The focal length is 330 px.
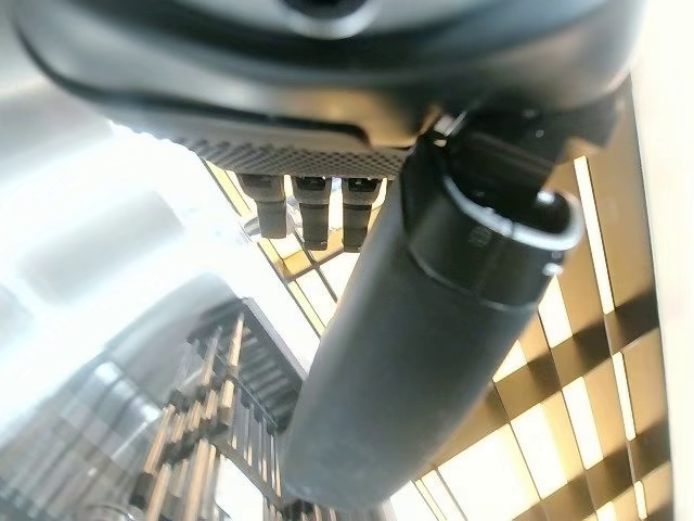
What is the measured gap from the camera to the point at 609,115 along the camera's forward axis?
5.0 centimetres

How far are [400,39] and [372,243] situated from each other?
3.3 centimetres

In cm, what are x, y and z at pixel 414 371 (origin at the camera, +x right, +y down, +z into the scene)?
(1.1, 2.0, 6.8)

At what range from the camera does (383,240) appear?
62 millimetres

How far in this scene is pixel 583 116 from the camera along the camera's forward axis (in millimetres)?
50

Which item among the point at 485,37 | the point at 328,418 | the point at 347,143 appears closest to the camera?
the point at 485,37

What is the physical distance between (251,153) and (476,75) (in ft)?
0.161

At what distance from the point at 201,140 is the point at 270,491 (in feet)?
1.510

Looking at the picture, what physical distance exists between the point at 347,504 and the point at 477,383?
0.208 ft

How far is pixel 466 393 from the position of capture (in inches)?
2.75

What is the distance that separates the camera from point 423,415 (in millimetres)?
75

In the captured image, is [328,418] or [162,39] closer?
[162,39]

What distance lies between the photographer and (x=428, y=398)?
71mm

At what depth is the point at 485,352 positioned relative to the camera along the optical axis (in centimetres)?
6.3

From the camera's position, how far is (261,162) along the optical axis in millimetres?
79

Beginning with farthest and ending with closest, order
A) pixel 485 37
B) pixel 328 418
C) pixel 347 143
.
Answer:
pixel 328 418 → pixel 347 143 → pixel 485 37

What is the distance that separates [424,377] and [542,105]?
0.052 meters

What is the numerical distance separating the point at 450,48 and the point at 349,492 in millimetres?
109

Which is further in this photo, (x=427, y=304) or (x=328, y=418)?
(x=328, y=418)

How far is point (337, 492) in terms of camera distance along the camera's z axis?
0.099 meters

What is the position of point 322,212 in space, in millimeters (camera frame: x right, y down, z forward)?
(-16, -26, 137)

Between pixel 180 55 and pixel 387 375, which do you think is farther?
pixel 387 375

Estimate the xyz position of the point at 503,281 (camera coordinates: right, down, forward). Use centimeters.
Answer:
(2.3, 0.1, 5.5)
